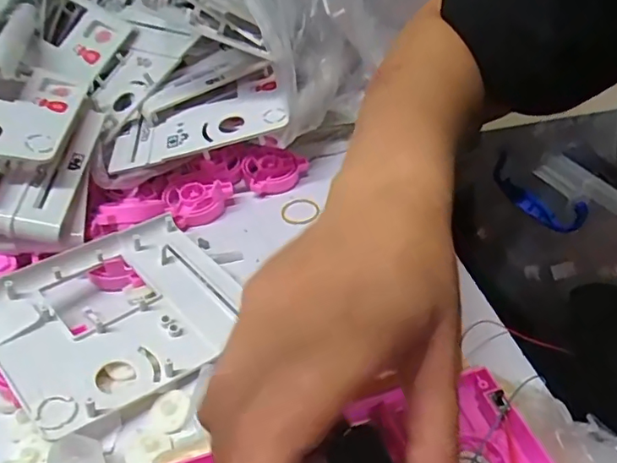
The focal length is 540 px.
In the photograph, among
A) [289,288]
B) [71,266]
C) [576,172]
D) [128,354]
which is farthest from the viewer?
[576,172]

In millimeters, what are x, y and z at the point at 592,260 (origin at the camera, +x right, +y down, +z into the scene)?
(406, 42, 769)

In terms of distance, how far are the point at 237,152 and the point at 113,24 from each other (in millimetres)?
167

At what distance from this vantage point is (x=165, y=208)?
0.399 metres

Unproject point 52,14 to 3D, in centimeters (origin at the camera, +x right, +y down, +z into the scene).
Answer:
(-24.2, -20.6, 51.0)

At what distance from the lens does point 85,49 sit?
46.1cm

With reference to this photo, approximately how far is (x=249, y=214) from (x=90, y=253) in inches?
4.99

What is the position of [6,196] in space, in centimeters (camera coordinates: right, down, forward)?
(-20.1, -2.3, 35.7)

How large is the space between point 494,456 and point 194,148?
290mm

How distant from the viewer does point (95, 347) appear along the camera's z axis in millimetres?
309

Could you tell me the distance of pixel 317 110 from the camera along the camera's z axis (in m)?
0.457

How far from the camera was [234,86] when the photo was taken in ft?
1.486

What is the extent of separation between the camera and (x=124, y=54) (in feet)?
1.580

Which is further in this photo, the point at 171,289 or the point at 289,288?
the point at 171,289

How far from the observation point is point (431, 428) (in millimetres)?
189

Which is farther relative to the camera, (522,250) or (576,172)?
(522,250)

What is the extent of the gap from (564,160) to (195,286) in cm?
49.3

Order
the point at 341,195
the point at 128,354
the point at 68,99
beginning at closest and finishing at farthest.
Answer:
the point at 341,195, the point at 128,354, the point at 68,99

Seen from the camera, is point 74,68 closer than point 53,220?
No

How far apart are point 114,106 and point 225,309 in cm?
21.7

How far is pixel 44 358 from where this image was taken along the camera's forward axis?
296 millimetres

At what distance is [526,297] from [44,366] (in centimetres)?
68.3

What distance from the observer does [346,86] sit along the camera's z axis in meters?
0.483
